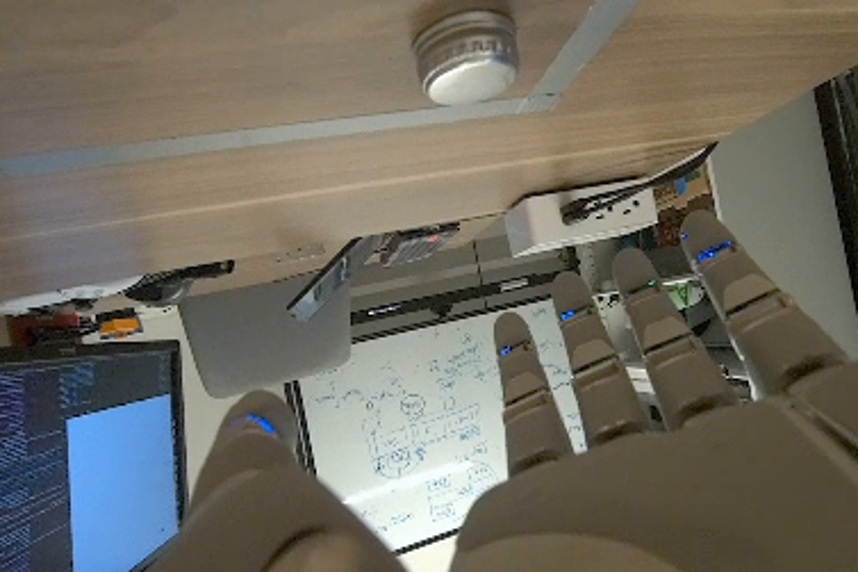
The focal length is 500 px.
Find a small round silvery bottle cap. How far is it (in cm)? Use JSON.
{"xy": [467, 58], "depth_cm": 16.9}
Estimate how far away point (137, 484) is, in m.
0.842
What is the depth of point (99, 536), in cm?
74.1
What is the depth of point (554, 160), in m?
0.380
